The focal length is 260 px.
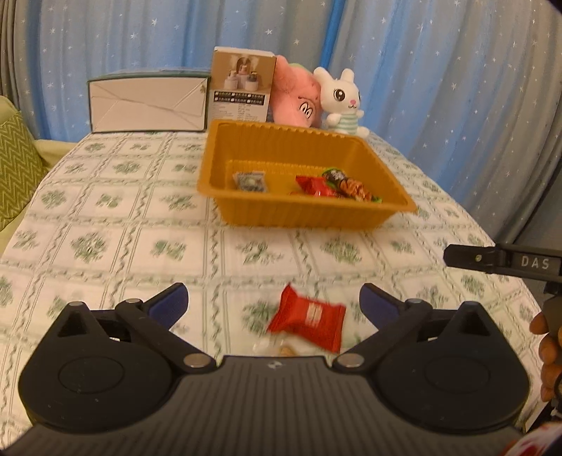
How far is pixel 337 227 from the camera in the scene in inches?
13.53

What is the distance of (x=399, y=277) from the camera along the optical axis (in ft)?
0.963

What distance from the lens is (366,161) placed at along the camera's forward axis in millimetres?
420

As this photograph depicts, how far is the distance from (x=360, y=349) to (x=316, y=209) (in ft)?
0.795

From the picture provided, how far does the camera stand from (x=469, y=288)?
29.2cm

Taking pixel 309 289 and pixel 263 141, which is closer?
pixel 309 289

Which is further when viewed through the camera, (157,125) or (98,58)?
(98,58)

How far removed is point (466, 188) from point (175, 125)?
1.202 m

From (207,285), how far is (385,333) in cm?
20.5

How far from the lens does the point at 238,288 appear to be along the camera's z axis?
251 mm

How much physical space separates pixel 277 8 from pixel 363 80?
1.161 ft

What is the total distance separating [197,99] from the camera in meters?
0.486

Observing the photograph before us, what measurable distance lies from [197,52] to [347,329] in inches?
35.75

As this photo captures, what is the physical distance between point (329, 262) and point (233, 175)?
0.187 m

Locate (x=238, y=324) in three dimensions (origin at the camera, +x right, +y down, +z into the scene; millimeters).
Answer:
(-32, 91, 220)

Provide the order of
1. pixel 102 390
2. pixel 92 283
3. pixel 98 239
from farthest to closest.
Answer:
pixel 98 239
pixel 92 283
pixel 102 390

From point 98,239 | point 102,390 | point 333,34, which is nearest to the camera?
point 102,390

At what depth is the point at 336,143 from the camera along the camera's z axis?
17.65 inches

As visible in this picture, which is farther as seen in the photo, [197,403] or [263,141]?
[263,141]

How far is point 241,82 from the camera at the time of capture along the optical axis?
0.501 metres

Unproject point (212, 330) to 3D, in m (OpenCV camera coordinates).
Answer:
(-0.054, 0.094, 0.209)

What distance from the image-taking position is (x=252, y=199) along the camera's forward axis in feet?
0.867

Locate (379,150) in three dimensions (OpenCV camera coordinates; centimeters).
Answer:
(27.6, -18.7, 63.5)
